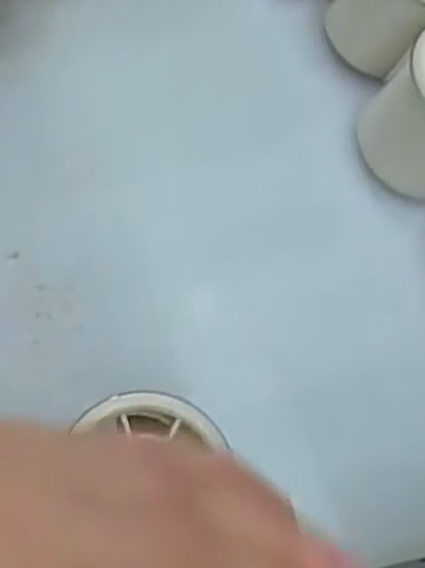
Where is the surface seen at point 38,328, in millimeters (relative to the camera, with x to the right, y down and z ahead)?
(-71, 18, 309)

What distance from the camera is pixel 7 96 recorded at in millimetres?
331

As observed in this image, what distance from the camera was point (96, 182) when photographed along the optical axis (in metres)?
0.323

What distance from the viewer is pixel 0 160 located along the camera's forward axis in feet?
1.040

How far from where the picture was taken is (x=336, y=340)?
322 millimetres

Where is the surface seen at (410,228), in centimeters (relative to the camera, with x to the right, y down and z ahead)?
(8.3, -2.4, 33.4)

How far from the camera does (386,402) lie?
12.69 inches

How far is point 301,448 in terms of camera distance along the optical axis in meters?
0.316

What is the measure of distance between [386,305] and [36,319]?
144 mm

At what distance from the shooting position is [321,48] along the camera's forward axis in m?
0.358

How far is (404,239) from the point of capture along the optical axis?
13.11 inches

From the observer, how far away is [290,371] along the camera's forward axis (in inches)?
12.54

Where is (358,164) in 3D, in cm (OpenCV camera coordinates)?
(6.1, -5.1, 33.3)
